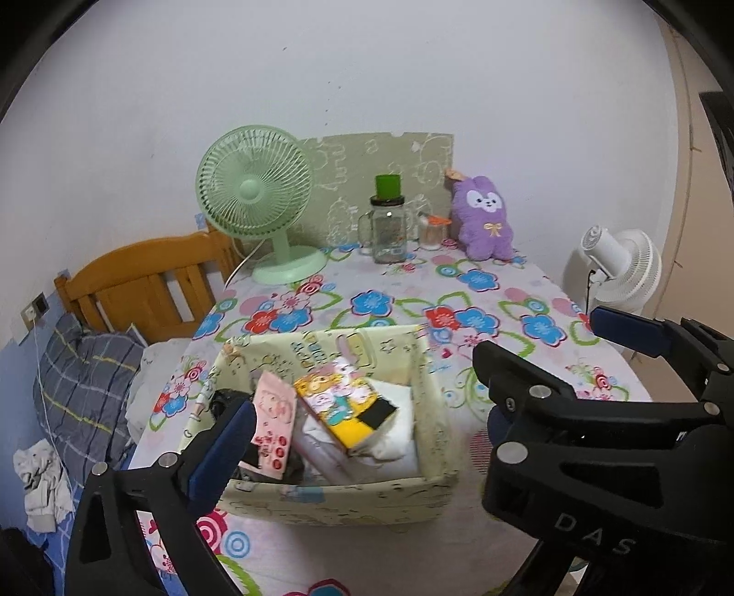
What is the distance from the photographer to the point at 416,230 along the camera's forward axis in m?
0.679

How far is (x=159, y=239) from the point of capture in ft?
2.029

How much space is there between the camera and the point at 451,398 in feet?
1.000

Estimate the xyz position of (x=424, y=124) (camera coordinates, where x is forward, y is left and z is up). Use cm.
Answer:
(54.2, -12.9, 46.6)

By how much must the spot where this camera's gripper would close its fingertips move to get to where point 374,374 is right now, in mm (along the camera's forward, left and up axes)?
(150, -5, -19)

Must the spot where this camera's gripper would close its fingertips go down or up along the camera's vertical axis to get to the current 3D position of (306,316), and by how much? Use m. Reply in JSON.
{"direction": "up", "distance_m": 0.042}

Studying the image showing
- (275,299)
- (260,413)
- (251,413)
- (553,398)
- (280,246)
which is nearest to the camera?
(553,398)

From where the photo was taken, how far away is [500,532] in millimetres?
174

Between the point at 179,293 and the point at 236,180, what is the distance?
1.740ft

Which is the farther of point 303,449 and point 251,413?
point 303,449

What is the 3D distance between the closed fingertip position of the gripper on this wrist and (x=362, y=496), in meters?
0.065

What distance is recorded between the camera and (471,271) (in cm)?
55.3

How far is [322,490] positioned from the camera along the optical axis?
0.139 metres

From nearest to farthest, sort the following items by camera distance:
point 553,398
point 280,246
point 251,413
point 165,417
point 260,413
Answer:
point 553,398
point 251,413
point 260,413
point 165,417
point 280,246

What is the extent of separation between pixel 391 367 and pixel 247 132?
42.4 cm

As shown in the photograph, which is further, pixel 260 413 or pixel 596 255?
pixel 596 255

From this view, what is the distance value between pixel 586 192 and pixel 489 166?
14.65 inches

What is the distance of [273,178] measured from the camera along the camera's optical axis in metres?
0.403

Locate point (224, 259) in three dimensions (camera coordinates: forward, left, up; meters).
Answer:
(0.660, 0.383, 0.160)

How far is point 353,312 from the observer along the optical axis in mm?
457

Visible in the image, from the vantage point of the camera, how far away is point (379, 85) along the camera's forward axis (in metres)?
0.480

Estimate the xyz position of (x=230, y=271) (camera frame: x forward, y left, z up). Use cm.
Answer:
(68.0, 37.3, 13.1)

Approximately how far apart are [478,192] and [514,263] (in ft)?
0.614

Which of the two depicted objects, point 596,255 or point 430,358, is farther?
point 596,255

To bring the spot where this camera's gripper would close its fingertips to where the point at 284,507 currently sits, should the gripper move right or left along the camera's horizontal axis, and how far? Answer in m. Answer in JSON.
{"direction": "left", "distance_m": 0.057}

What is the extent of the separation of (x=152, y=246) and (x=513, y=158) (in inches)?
40.38

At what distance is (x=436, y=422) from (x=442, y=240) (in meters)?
0.554
